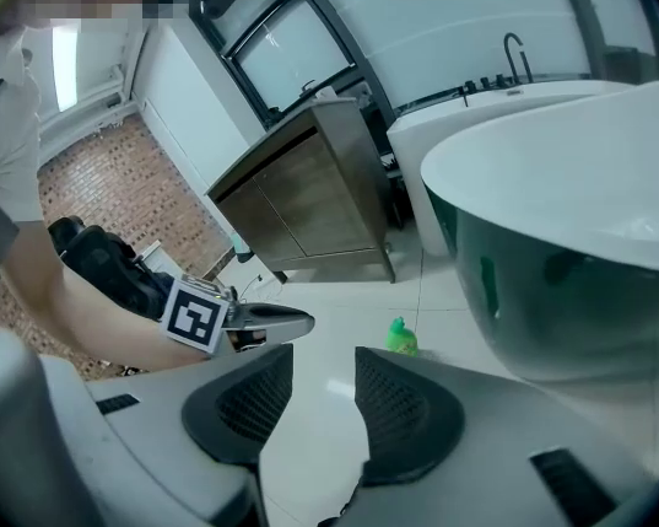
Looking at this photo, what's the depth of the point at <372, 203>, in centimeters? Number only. 67.9
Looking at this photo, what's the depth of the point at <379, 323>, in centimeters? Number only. 68.0
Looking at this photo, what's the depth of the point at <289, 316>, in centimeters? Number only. 25.5
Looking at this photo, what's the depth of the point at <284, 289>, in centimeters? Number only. 117.3
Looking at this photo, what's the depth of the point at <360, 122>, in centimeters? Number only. 67.0
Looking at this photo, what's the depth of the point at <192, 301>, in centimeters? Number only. 18.2
